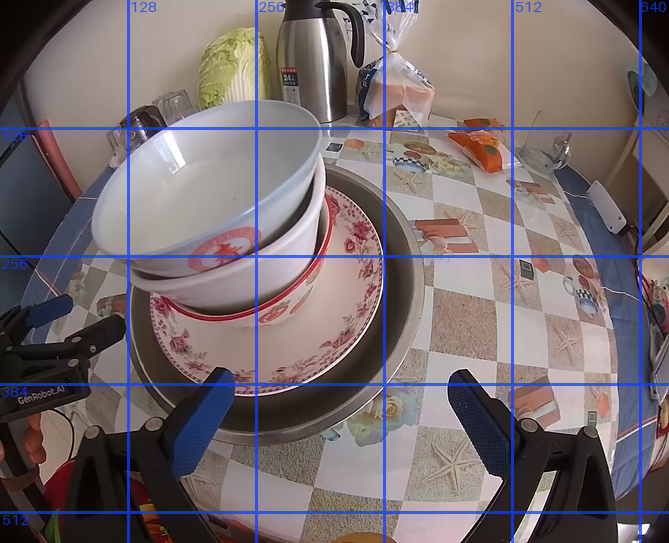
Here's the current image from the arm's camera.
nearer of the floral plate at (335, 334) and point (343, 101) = floral plate at (335, 334)
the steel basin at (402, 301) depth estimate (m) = 0.159
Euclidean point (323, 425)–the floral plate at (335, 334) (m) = 0.060
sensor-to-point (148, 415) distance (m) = 0.163
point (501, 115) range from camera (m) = 0.375
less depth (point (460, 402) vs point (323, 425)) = point (460, 402)
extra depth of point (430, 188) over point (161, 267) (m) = 0.221
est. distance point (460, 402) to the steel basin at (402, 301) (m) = 0.079
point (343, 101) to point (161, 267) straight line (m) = 0.470
